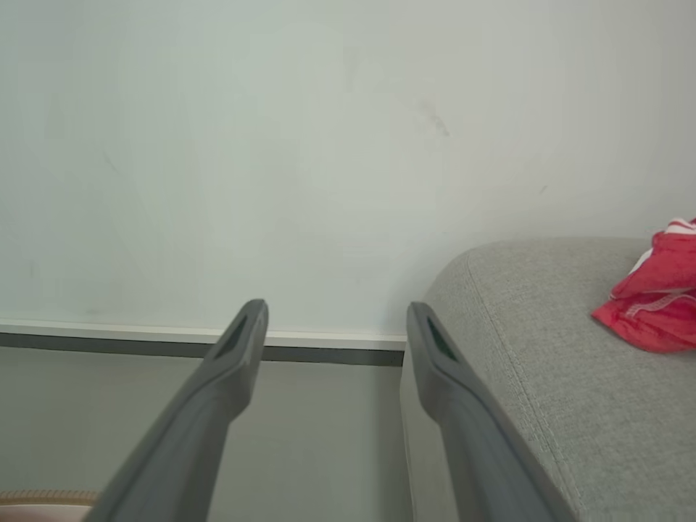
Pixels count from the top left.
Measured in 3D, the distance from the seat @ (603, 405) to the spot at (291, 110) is 0.42 m.
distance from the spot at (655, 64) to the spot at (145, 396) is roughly 0.85 m
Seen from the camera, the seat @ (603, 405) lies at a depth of 0.20 m.
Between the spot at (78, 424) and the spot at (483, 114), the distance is 0.73 m.
